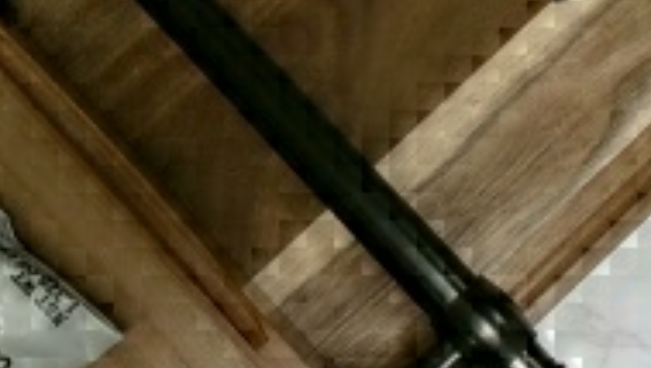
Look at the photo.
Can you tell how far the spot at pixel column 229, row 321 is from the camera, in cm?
32.9 cm
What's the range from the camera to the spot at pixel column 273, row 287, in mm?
428 mm
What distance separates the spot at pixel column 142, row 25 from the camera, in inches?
17.5 in
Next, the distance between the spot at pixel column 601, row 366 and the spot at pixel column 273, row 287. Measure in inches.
5.3 in
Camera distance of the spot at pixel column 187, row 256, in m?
0.346 m
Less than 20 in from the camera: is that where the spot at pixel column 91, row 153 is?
yes
